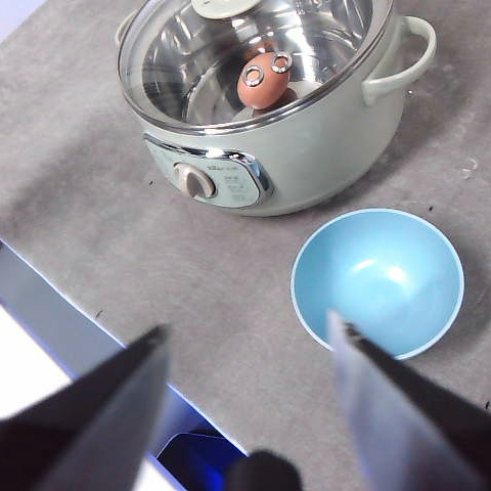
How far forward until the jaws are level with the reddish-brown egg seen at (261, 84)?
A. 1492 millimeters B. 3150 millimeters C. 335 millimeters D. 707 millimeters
C. 335 millimeters
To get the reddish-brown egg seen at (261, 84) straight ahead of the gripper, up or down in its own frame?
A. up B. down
A. up
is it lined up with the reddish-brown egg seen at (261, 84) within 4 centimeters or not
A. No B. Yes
A. No
